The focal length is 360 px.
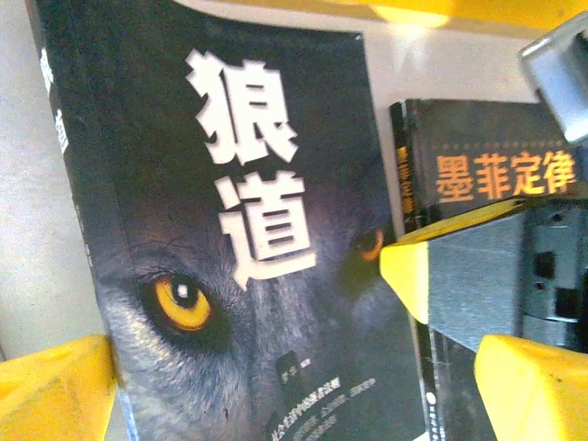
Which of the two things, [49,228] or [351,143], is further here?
[351,143]

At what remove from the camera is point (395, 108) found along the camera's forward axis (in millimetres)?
205

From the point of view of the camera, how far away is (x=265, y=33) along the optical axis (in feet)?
0.53

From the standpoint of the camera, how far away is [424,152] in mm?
201

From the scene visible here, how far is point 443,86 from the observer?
23.3 cm

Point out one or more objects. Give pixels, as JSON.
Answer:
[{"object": "wolf book", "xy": [229, 276]}]

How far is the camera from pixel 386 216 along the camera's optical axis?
0.18 metres

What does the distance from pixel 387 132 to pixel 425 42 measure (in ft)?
0.24

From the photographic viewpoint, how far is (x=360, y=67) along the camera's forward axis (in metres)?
0.19

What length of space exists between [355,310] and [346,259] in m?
0.02

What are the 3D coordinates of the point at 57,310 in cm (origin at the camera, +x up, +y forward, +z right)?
(-3.3, 12.9, -8.5)

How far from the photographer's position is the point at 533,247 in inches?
5.04

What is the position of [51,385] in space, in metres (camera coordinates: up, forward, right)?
(-0.032, 0.068, -0.046)

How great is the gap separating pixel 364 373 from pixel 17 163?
0.17 m

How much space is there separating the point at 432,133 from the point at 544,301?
11.1 centimetres

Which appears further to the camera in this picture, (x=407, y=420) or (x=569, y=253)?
(x=407, y=420)

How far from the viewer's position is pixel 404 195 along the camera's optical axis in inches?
7.97

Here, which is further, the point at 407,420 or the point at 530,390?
the point at 407,420
